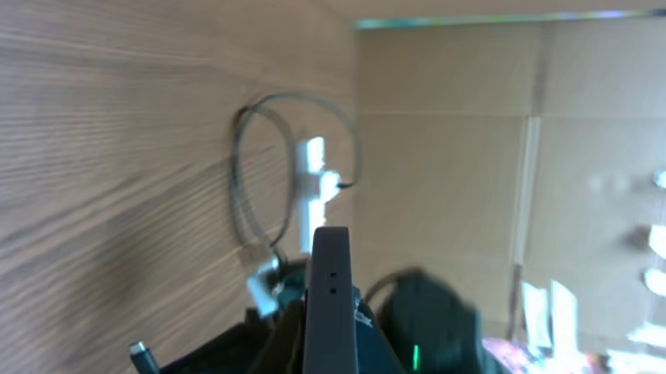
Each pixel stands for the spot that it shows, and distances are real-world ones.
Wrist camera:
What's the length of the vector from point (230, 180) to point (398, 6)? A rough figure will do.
About 22 inches, straight-line.

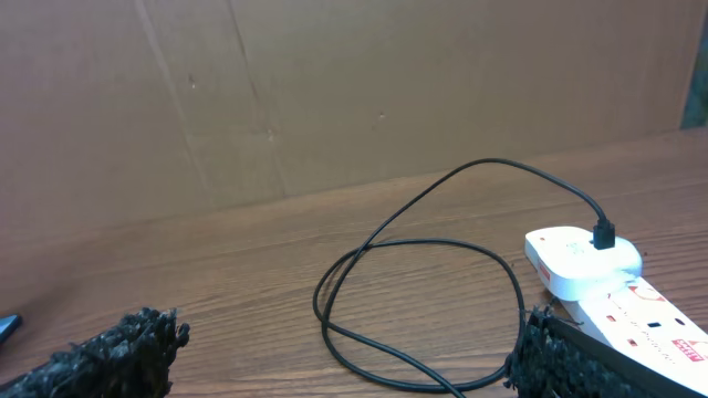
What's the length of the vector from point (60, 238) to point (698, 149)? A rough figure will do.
About 44 inches, straight-line.

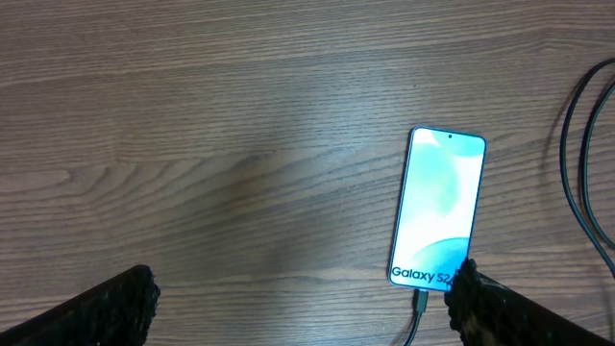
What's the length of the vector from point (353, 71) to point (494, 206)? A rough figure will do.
About 8 inches, straight-line.

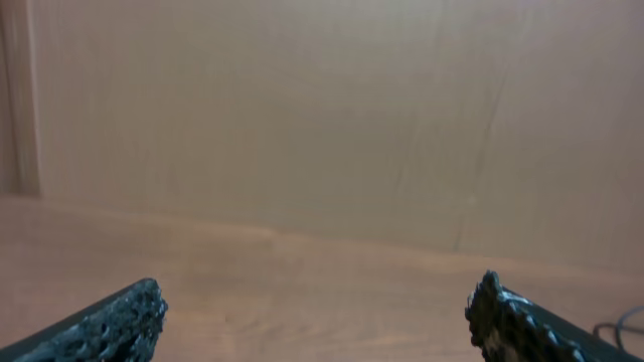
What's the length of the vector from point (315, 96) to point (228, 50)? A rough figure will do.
About 6 inches, straight-line.

